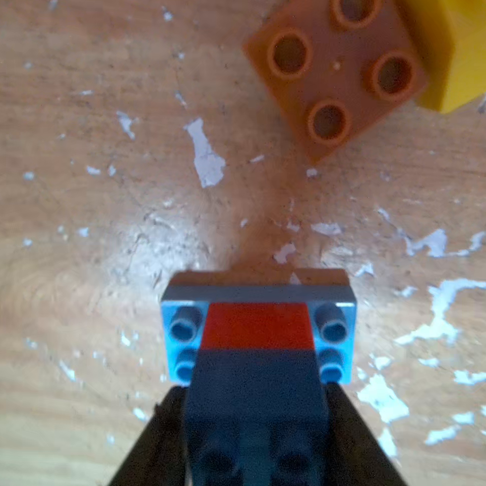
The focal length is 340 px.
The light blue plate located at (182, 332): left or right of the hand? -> Easy: left.
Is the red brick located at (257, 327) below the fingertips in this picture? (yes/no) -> No.
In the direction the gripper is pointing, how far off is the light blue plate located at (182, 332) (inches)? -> 0.7 inches.
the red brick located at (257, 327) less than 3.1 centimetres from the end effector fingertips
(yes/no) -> yes
